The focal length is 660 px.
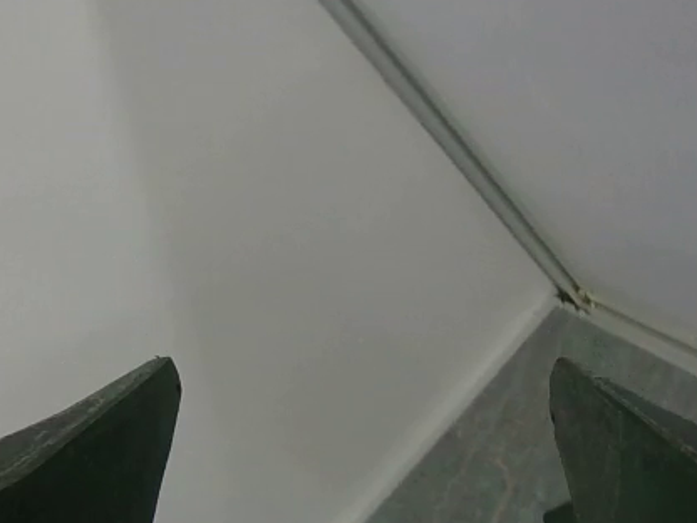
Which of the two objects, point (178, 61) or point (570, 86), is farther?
point (178, 61)

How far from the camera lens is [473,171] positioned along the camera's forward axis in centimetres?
79.2

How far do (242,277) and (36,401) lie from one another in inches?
9.87

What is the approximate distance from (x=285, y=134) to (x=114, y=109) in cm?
17.3

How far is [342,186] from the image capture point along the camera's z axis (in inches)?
29.65

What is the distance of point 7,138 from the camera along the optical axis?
2.030 feet

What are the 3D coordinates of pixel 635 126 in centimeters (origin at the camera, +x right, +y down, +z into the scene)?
(21.0, -9.8, 47.3)

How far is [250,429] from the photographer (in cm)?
79.4

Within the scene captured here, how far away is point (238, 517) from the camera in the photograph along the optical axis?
82.1 centimetres

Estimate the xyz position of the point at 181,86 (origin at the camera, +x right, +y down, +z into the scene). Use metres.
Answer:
(-0.165, -0.174, 0.663)

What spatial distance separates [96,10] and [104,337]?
32.4 centimetres

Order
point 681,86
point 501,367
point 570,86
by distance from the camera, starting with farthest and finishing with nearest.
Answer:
point 501,367, point 570,86, point 681,86

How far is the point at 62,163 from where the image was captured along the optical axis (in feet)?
2.105

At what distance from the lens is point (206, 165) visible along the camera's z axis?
692 millimetres

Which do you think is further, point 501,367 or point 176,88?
point 501,367

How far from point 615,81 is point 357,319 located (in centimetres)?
44.2

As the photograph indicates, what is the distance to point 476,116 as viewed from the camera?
68.0 cm

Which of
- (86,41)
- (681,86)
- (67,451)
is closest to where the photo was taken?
(67,451)

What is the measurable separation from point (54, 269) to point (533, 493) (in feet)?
1.841

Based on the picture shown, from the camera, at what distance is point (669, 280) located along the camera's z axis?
645mm

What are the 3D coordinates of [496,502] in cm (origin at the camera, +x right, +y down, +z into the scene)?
(17.0, 27.6, 73.5)

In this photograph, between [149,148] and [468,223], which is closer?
[149,148]

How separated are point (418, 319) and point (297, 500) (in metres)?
0.284
